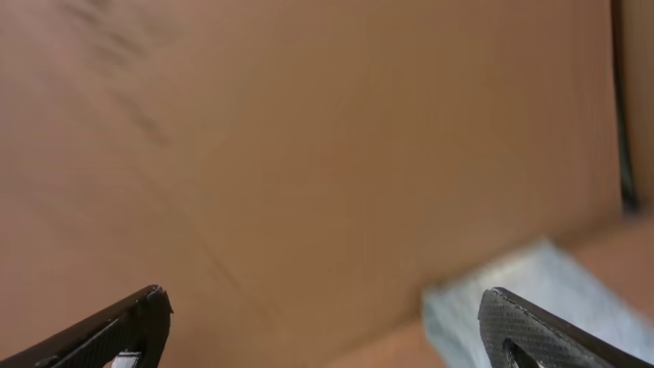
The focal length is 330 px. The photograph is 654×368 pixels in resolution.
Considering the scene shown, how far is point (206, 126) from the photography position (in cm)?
42.6

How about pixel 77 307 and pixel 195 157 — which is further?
pixel 77 307

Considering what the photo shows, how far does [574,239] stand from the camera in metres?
0.61

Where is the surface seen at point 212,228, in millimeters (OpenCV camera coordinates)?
(-169, 69, 500)

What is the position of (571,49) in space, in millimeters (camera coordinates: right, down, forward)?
(348, -187, 461)

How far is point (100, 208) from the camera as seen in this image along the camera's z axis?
17.97 inches

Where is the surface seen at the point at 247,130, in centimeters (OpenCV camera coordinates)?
(-10.1, -6.9, 43.8)

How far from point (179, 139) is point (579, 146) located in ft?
2.02

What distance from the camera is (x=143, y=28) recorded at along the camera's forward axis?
0.36 meters

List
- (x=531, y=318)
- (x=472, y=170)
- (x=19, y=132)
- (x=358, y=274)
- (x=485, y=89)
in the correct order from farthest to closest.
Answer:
(x=358, y=274), (x=472, y=170), (x=485, y=89), (x=19, y=132), (x=531, y=318)

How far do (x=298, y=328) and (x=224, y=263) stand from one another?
0.20m

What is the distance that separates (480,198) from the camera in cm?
55.2

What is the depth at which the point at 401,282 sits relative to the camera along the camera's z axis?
1.977 ft

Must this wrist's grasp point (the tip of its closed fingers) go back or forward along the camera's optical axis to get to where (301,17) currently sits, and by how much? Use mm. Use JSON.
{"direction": "forward", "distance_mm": 289}

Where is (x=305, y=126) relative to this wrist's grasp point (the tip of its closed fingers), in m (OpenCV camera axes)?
(-0.025, -0.111, 0.355)

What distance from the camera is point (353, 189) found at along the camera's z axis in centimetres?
50.7

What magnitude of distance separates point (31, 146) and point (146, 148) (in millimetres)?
130

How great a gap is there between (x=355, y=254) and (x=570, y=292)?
33.9 cm

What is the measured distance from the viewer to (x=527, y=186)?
556 mm

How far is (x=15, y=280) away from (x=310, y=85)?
52.1 cm

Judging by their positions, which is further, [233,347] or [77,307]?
[233,347]

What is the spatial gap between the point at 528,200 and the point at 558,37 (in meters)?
0.26

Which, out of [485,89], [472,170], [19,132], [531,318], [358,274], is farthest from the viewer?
[358,274]

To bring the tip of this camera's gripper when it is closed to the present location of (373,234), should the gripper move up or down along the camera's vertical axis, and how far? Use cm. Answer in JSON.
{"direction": "down", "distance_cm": 5.1}

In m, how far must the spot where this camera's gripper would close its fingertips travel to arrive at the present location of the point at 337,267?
0.49

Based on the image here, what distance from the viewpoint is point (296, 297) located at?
0.58 metres
